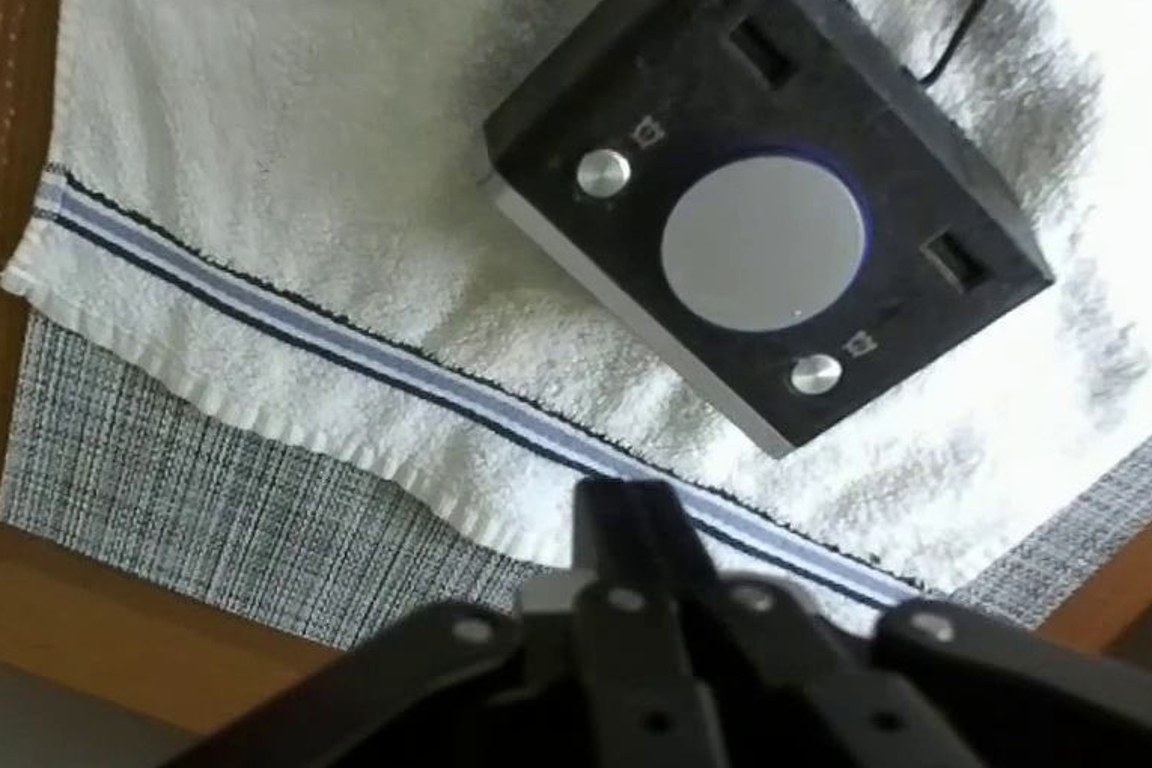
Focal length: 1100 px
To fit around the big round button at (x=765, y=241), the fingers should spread 4.0 cm.
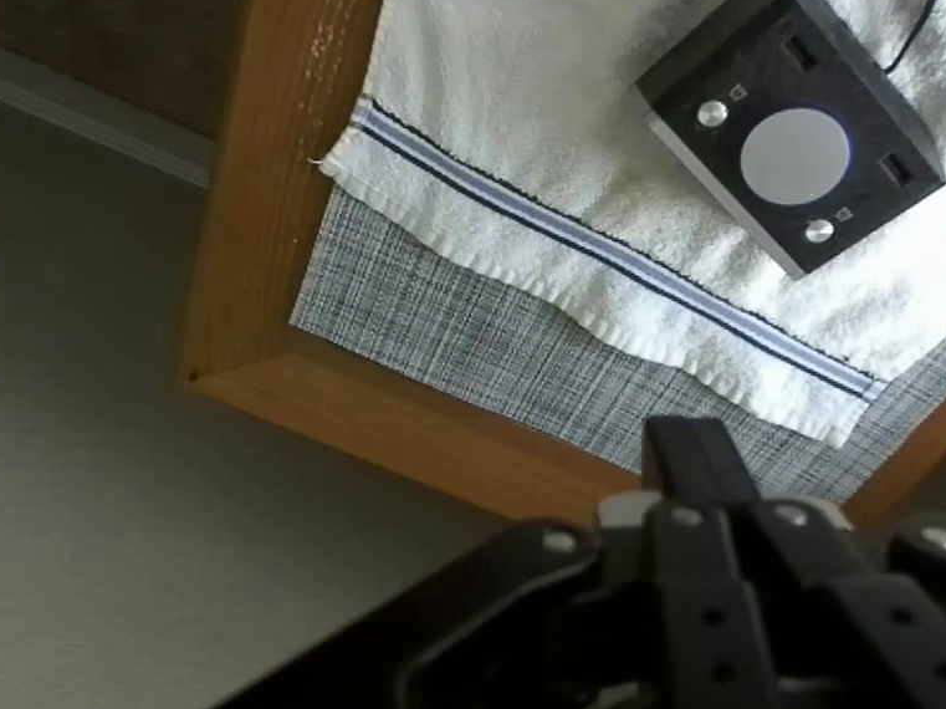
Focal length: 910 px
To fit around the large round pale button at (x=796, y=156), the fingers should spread 4.0 cm.
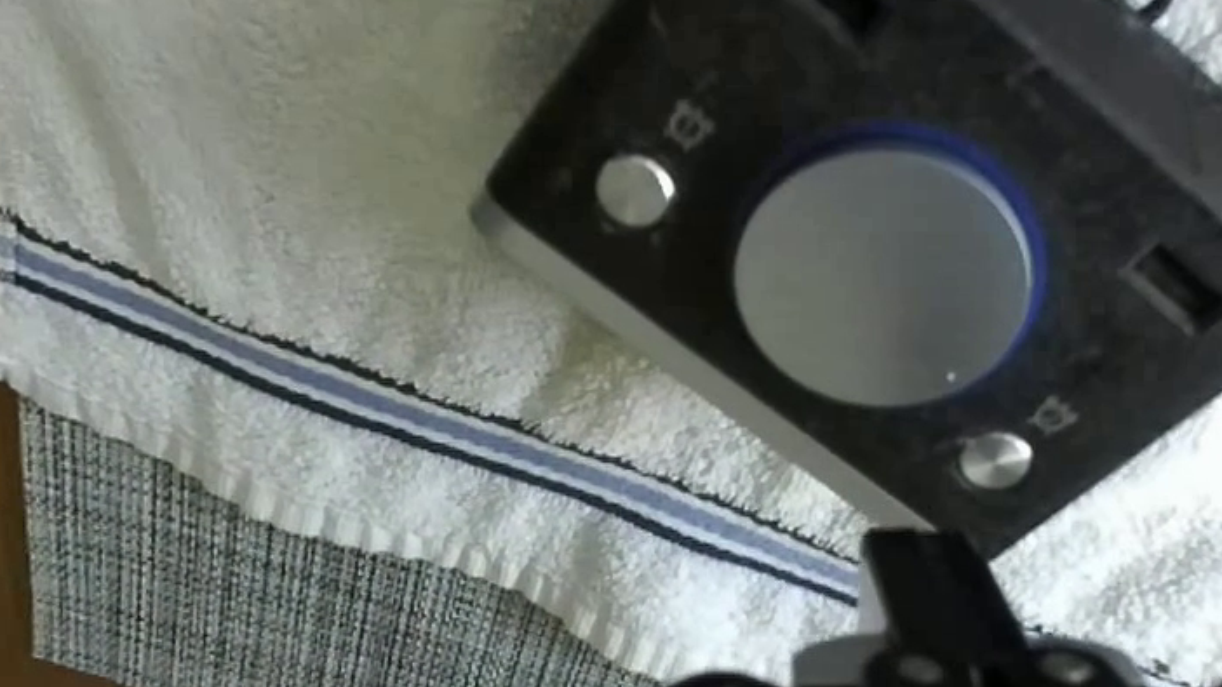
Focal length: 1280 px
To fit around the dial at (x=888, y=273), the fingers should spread 3.9 cm.
